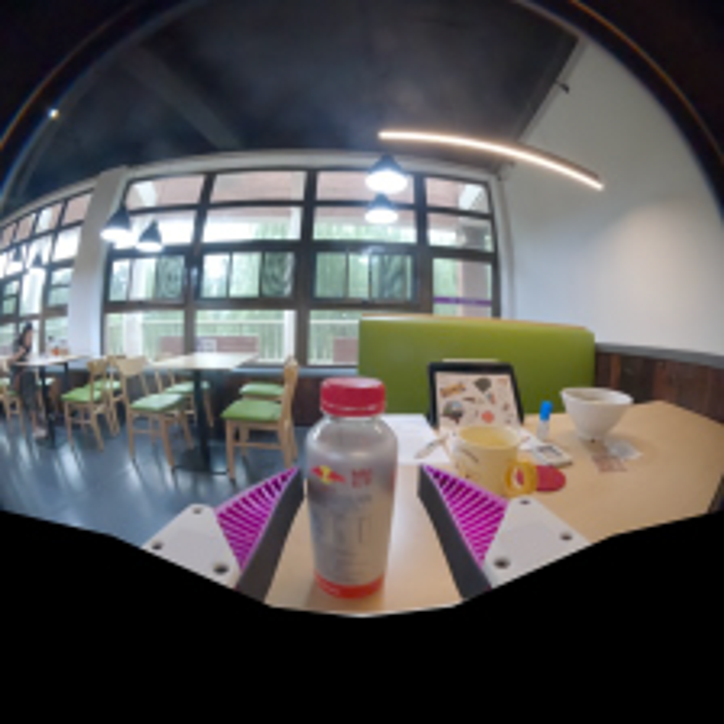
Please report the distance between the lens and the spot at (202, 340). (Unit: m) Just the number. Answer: 2.78
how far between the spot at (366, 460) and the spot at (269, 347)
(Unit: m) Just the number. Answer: 3.02
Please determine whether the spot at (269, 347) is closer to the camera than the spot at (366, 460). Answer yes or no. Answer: no
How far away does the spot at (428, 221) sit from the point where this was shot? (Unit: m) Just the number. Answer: 2.89
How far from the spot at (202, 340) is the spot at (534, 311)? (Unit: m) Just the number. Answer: 3.46
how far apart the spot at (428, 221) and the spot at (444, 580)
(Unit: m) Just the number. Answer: 3.30
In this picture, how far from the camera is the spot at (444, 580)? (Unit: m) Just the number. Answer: 0.18
